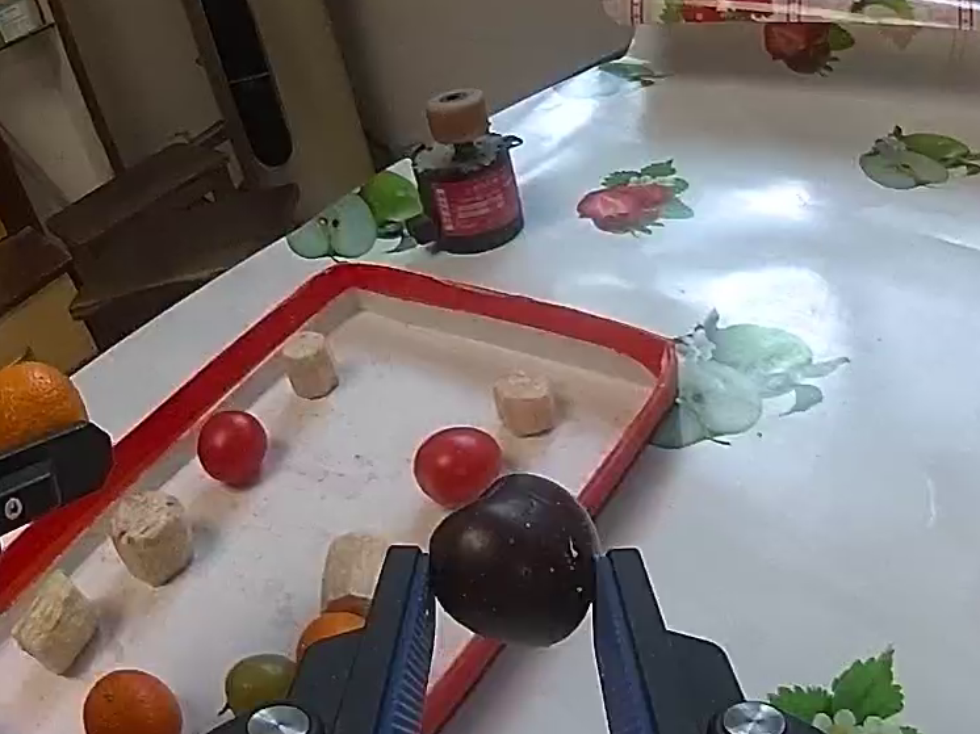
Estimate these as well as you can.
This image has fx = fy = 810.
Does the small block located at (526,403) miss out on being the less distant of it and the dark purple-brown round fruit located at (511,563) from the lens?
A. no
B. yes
B
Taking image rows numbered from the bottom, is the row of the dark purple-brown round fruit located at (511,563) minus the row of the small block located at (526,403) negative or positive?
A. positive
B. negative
B
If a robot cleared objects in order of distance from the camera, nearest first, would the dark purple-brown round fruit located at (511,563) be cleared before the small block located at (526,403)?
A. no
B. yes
B
